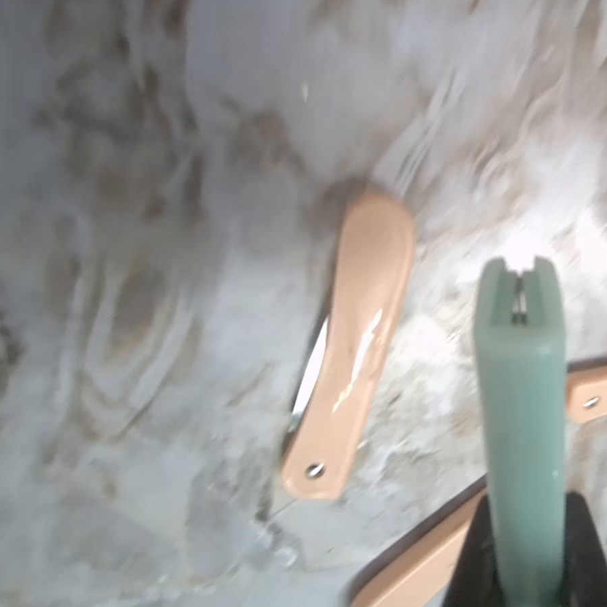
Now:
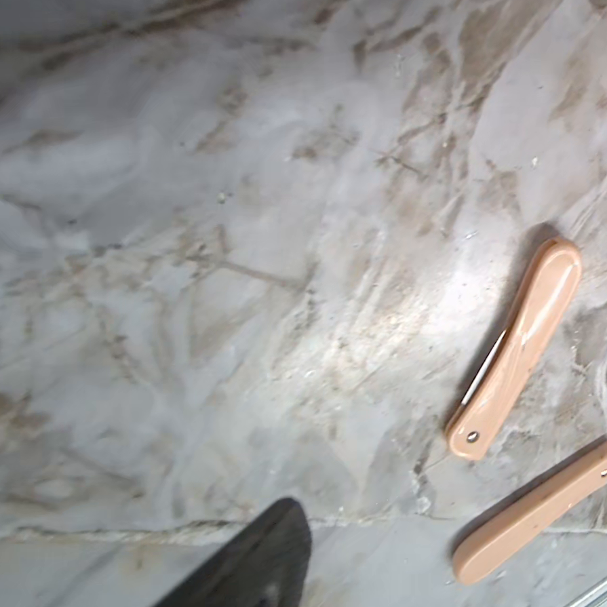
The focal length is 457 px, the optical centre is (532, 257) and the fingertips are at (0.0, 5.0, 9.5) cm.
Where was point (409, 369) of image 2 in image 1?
[200, 397]
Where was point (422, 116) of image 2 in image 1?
[85, 46]
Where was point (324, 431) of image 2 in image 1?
[96, 490]
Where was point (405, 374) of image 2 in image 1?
[196, 403]
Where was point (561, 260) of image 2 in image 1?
[380, 224]
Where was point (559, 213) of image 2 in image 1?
[371, 161]
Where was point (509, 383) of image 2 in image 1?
[349, 398]
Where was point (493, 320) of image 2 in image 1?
[309, 318]
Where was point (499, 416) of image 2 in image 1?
[348, 440]
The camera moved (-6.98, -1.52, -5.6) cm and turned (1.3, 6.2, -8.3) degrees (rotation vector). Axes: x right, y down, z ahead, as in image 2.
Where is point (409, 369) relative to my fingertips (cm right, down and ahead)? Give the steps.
Match in image 1: (200, 397)
Lens distortion: small
With the camera's turn undone = (200, 397) rotated by (-1.3, -6.2, 8.3) degrees = (95, 364)
Shift in x = 95 - 409 = -314 px
Pixels from centre = 95 - 532 = -437 px
Depth = (focal length * move right - pixels from centre * move ahead) / shift = (457 * (-6.98) - (-437) * (-5.6)) / (-314) = (-3189.86 - 2447.2) / (-314) = -5637.06 / (-314) = 18.0 cm
Right of the camera ≈ -4.9 cm
Down from the camera ≈ 4.1 cm
Offset = (right, down, depth) - fingertips = (-4.9, 4.1, 18.0) - (0.0, 5.0, 9.5) = (-4.9, -0.9, 8.5) cm
Is that point where the fingertips would close? no
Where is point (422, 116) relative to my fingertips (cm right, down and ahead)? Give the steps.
Match in image 1: (85, 46)
Lens distortion: small
With the camera's turn undone = (85, 46) rotated by (-1.3, -6.2, 8.3) degrees = (24, -38)
Shift in x = 24 - 422 = -398 px
Pixels from centre = 24 - 532 = -508 px
Depth = (focal length * move right - pixels from centre * move ahead) / shift = (457 * (-6.98) - (-508) * (-5.6)) / (-398) = (-3189.86 - 2844.8) / (-398) = -6034.66 / (-398) = 15.2 cm
Right of the camera ≈ -3.7 cm
Down from the camera ≈ -4.4 cm
Offset = (right, down, depth) - fingertips = (-3.7, -4.4, 15.2) - (0.0, 5.0, 9.5) = (-3.7, -9.4, 5.7) cm
Is that point where the fingertips would close? no
